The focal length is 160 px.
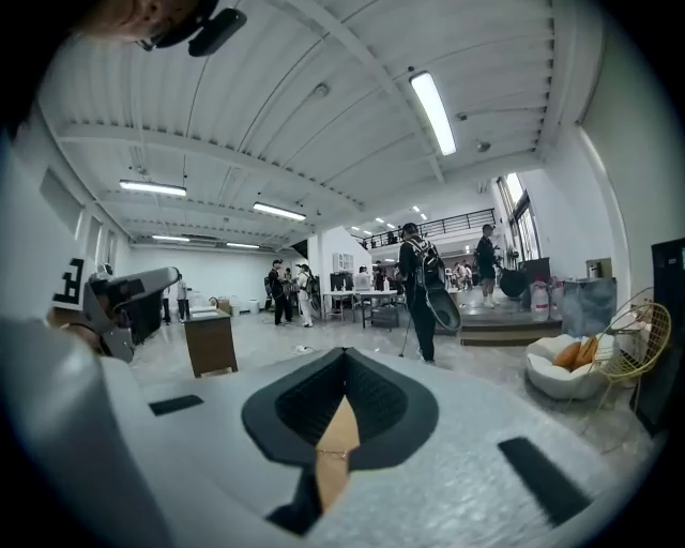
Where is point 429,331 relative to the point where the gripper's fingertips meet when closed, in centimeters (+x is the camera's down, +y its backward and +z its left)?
(61.2, -141.1, -89.1)

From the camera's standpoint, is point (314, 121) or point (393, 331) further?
point (393, 331)

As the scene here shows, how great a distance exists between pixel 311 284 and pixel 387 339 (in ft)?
7.16

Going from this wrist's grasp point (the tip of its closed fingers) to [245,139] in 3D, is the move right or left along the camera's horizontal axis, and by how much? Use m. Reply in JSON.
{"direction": "left", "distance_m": 1.293}

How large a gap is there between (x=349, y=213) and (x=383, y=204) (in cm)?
94.6

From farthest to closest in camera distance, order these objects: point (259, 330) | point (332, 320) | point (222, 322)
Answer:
point (332, 320) > point (259, 330) > point (222, 322)

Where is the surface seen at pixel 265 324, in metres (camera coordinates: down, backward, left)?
(1.543, -3.976, 2.186)

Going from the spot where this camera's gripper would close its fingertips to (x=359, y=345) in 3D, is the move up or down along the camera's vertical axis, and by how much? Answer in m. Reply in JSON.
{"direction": "down", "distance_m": 1.229}

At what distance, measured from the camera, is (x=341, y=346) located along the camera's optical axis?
8.213ft

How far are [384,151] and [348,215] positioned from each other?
208.3 centimetres

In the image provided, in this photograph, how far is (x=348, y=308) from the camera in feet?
14.34

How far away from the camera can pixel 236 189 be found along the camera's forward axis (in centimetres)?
257.0

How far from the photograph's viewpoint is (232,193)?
8.661 ft

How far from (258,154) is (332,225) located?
2744 mm

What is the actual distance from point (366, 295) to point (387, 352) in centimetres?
141.3

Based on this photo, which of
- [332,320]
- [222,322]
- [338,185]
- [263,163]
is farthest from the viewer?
[332,320]

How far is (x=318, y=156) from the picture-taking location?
2110mm

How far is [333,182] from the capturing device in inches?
111.62

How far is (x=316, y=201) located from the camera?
3496 millimetres

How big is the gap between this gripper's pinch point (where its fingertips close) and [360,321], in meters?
4.14

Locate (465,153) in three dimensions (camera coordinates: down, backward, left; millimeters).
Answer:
(-1858, -1896, -1922)

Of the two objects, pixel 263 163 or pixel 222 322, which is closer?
pixel 222 322

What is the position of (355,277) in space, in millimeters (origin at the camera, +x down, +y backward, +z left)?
(265, -4537, -281)

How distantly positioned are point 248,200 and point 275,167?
1.37m

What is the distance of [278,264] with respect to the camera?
157.77 inches

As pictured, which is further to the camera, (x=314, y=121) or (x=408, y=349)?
(x=408, y=349)

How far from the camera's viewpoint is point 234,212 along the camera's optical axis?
129.49 inches
